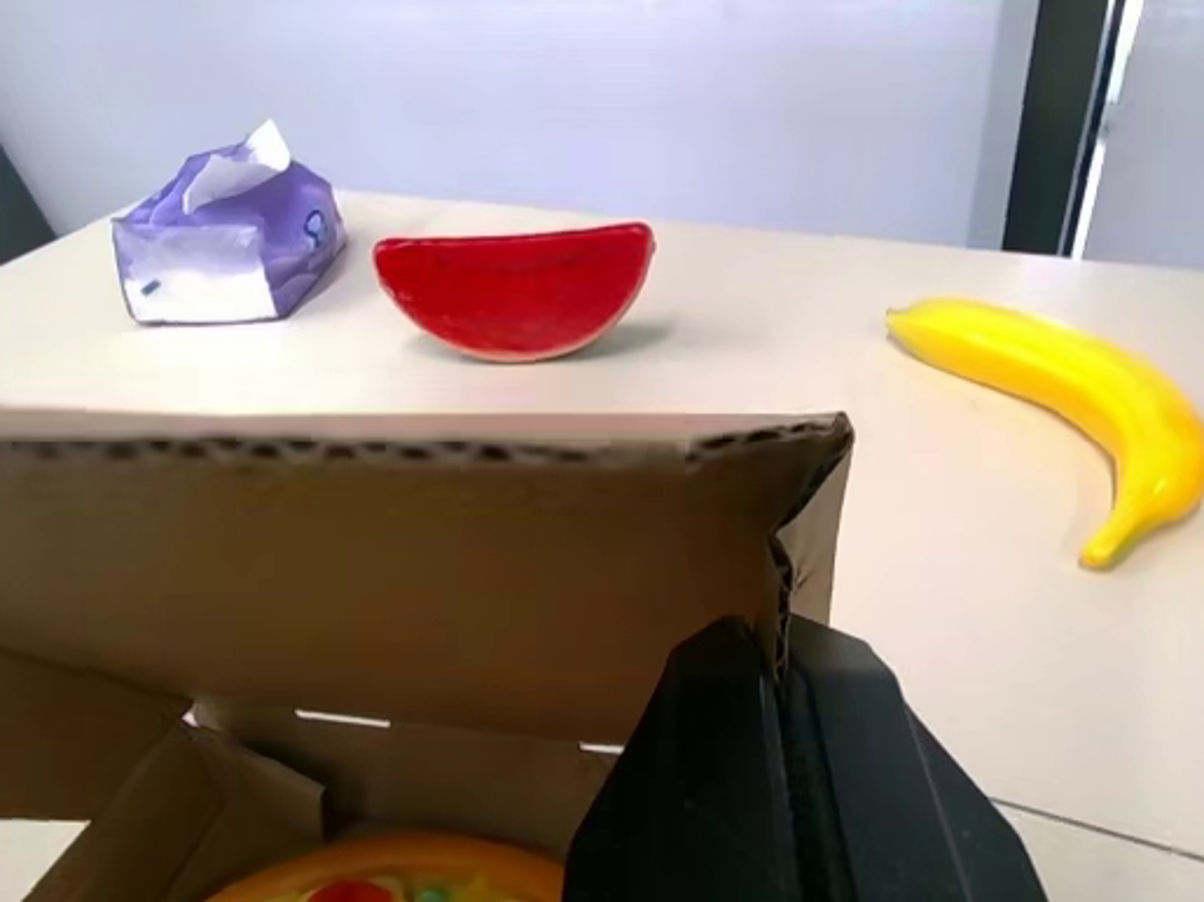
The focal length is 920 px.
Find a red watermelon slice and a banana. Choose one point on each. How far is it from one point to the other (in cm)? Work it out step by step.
Red watermelon slice: pixel (510, 297), depth ≈ 47.1 cm
Banana: pixel (1109, 391), depth ≈ 38.5 cm
Difference across the image ≈ 27.6 cm
Depth difference = 47.1 - 38.5 = 8.6 cm
Distance = √(difference across the image² + depth difference²) = √(27.6² + 8.6²) = 28.9 cm
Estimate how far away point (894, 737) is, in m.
0.070
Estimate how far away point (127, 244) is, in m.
0.542
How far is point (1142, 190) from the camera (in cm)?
69.9
